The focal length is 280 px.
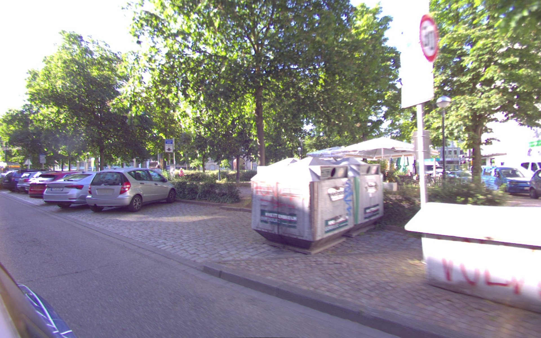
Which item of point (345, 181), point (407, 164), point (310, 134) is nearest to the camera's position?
point (345, 181)

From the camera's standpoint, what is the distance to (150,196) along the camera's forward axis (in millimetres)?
11013

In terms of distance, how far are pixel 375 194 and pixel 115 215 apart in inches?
341

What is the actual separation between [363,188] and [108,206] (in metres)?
8.49

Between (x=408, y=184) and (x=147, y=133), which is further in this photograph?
(x=147, y=133)

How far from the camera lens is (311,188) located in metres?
4.57

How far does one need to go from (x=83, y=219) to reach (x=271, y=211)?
6.20m

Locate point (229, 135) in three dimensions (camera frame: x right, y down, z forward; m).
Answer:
(-1.66, -1.39, 12.53)

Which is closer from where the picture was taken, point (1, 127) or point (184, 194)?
point (184, 194)

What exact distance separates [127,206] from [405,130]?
2779 centimetres

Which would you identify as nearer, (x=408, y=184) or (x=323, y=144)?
(x=408, y=184)

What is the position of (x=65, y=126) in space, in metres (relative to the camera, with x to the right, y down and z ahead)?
(-14.33, -2.87, 20.03)

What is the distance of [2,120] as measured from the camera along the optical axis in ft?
199

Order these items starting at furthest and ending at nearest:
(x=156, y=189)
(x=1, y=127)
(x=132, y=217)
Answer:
(x=1, y=127) > (x=156, y=189) > (x=132, y=217)

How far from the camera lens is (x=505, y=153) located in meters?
34.7

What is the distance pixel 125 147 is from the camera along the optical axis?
2112 centimetres

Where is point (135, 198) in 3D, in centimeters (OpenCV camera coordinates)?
(-470, 107, 1011)

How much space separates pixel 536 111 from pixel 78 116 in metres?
24.7

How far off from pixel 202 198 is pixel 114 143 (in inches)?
422

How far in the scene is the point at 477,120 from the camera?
582 inches

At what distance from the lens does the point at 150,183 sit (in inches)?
435

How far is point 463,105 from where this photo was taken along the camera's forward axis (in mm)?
12737

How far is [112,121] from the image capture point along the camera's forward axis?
1848 cm
